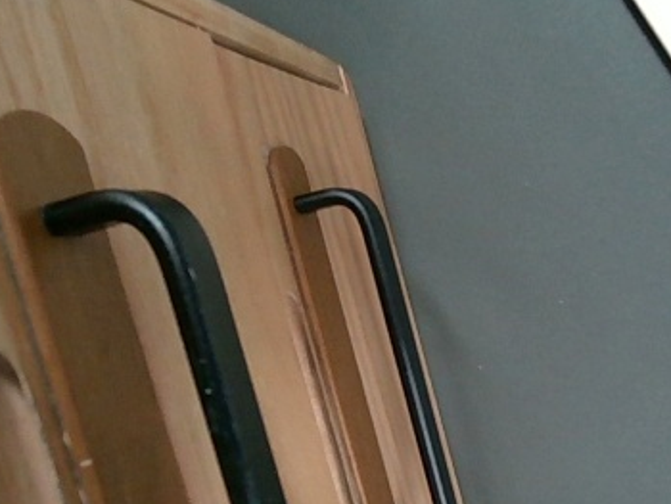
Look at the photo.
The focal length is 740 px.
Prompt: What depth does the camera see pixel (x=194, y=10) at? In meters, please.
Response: 0.279 meters

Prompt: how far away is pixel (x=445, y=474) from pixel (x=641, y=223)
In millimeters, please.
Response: 177 millimeters

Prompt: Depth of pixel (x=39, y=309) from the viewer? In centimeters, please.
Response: 16.3 centimeters

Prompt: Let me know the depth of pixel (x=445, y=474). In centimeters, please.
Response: 31.4 centimeters

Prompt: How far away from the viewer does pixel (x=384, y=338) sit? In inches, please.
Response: 14.1 inches

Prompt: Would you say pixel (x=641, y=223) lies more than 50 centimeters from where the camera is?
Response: no

